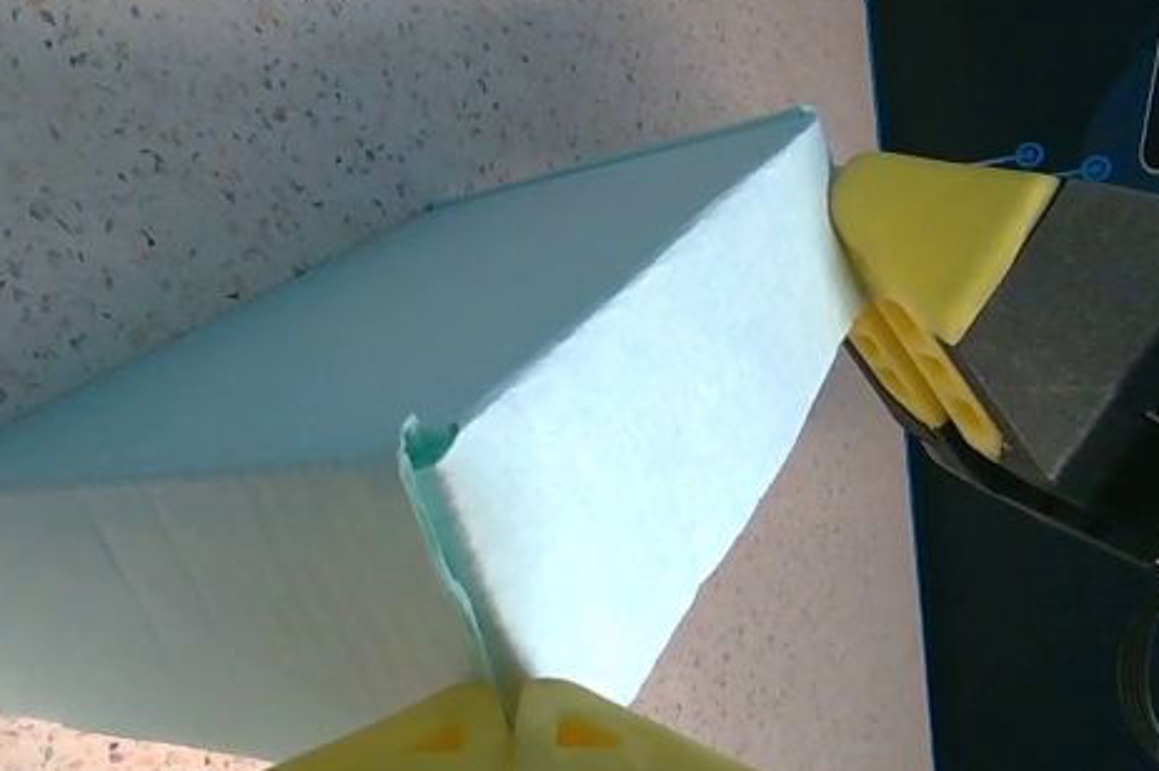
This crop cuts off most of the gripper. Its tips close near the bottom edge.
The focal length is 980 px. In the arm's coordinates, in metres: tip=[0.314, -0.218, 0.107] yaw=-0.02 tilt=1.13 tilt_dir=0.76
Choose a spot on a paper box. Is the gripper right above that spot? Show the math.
Paper box: at (476, 451)
Where the gripper would land: (219, 709)
Error right in the picture: about -0.010 m (measured in the arm's xy plane; from this camera angle, the point appears right of the landing spot)
Error up in the picture: about 0.026 m
Picture right, in the arm's axes = (cos(yaw), sin(yaw)) = (cos(-0.02), sin(-0.02)) = (1.000, -0.020)
Picture up, in the arm's axes = (-sin(yaw), cos(yaw)) = (0.020, 1.000)
Move = error right * picture right + error up * picture up = -0.010 * (1.000, -0.020) + 0.026 * (0.020, 1.000) = (-0.009, 0.026) m
Target = tip + move = (0.314, -0.218) + (-0.009, 0.026) = (0.305, -0.192) m
Length of the move = sqrt((-0.009)^2 + 0.026^2) = 0.028 m
Lined up (within 0.02 m)? 0.028 >= 0.02, so no
